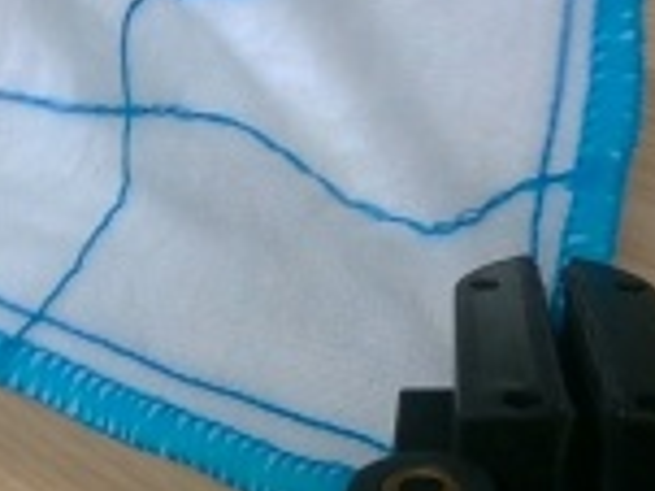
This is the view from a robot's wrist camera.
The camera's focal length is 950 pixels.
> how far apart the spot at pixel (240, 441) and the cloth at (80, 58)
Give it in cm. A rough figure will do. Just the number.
10
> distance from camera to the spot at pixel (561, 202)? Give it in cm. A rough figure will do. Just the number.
14
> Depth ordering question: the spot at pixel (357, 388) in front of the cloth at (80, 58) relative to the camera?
Yes
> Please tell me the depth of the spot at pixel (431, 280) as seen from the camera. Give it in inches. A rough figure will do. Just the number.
5
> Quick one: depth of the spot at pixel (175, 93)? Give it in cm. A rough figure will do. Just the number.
18
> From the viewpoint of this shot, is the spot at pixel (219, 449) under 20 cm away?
Yes
